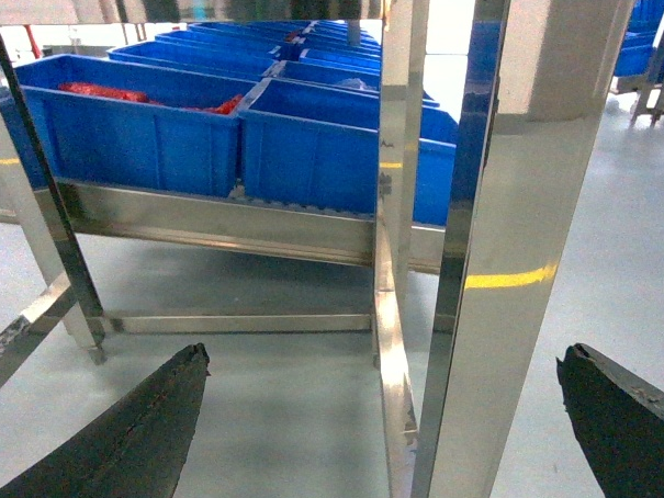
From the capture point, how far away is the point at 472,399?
0.724 ft

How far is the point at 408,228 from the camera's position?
2.300ft

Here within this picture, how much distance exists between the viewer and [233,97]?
3.589 feet

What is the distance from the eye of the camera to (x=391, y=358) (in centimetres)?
65.1

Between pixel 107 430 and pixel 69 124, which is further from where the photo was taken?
pixel 69 124

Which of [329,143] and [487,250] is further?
[329,143]

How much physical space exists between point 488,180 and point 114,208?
2.730 ft

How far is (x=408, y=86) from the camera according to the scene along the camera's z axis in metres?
0.589

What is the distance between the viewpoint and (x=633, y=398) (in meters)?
0.075

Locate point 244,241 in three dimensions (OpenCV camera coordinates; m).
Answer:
(-0.175, -0.014, 0.883)

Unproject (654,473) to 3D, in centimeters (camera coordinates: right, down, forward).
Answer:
(5.3, 3.7, 7.0)

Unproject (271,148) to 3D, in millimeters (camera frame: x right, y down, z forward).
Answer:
(-114, -190, 836)

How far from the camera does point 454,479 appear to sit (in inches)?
9.96

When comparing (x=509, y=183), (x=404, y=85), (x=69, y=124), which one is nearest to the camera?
(x=509, y=183)

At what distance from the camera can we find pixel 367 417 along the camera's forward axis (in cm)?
78.9

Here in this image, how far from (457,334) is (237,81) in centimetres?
103.0

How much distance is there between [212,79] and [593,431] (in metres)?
1.144

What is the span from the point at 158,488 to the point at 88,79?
1.219 meters

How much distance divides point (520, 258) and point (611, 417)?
0.340 ft

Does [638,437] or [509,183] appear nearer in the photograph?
[638,437]

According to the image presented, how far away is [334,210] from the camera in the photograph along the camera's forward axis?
0.911m

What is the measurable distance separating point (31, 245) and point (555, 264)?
2.870 ft

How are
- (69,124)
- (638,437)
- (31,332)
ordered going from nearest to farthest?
(638,437) → (31,332) → (69,124)
